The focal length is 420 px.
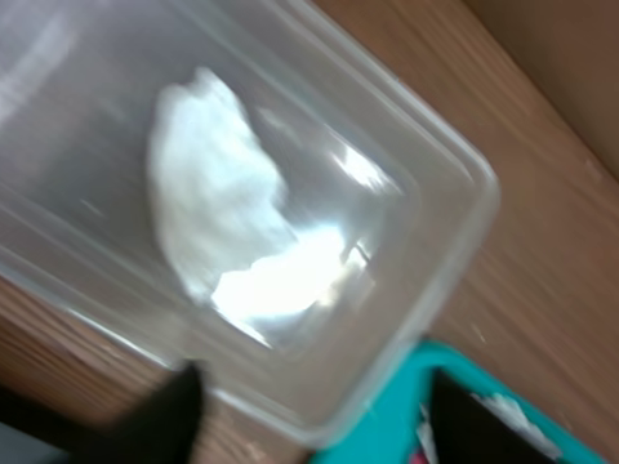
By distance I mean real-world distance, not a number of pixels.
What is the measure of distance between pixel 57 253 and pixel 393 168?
24.7 centimetres

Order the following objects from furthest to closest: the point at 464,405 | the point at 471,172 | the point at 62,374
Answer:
the point at 62,374
the point at 471,172
the point at 464,405

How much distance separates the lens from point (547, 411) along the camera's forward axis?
1.238 ft

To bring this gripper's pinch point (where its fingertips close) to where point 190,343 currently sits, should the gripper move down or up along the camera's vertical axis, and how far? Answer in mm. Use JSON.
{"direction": "down", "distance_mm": 48}

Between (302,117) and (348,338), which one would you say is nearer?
(302,117)

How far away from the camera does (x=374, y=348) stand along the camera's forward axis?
338 mm

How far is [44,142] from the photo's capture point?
27.6 cm

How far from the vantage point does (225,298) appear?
0.308 metres

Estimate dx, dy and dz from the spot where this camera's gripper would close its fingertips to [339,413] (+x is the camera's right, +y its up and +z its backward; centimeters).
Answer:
(1.6, -6.5, -13.2)

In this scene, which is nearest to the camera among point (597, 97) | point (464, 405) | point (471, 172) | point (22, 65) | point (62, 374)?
point (464, 405)

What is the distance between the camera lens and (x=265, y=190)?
0.968 ft

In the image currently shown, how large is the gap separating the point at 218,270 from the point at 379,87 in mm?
157

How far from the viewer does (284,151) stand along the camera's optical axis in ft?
1.008

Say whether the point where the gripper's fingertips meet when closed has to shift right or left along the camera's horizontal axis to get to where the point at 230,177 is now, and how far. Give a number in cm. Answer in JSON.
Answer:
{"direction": "left", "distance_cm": 5.4}

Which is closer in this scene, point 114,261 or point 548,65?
point 114,261

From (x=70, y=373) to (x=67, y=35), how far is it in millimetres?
228

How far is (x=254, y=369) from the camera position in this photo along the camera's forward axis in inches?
12.53

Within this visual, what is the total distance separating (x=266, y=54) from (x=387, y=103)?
0.364 feet

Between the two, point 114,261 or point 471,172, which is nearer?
point 471,172

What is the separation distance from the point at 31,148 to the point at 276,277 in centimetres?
18.4

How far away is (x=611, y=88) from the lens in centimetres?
30.5

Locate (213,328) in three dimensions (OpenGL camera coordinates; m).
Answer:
(-0.070, -0.071, -0.309)

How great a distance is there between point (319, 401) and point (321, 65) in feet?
0.836

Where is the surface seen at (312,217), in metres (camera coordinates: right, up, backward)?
(0.003, 0.011, -0.316)

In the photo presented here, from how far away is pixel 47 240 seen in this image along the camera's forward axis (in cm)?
28.3

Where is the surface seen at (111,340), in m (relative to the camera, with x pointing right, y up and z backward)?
(-0.139, -0.077, -0.297)

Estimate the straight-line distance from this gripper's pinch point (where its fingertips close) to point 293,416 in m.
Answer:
0.258
